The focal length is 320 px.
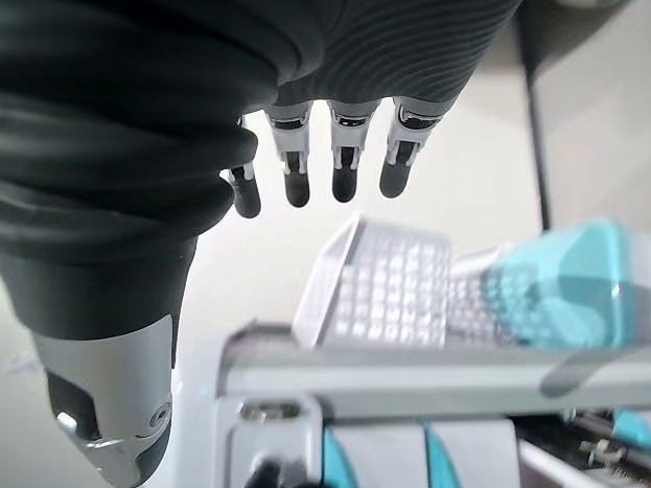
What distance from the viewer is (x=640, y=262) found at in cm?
31.2

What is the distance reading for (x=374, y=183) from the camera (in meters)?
0.77

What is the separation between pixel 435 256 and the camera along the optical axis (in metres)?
0.32

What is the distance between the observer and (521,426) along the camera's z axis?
0.24 metres
